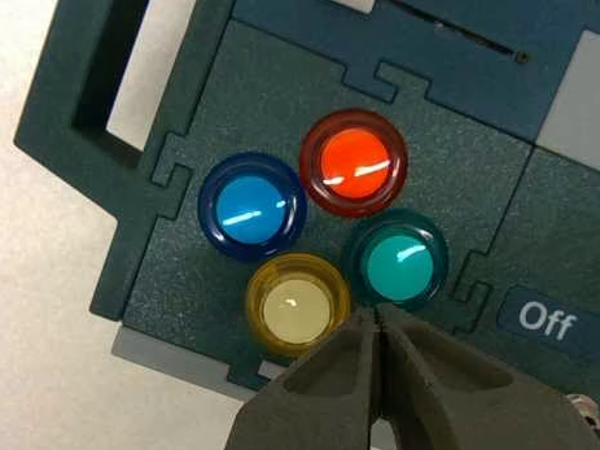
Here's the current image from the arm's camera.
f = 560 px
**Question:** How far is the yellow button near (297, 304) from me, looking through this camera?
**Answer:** around 16.9 centimetres

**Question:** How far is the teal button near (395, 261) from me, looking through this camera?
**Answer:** around 16.6 centimetres

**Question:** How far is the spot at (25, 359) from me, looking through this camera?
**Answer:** around 27.4 centimetres

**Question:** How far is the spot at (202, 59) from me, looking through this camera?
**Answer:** around 16.8 centimetres

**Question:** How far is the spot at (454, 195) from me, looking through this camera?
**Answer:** around 17.1 centimetres

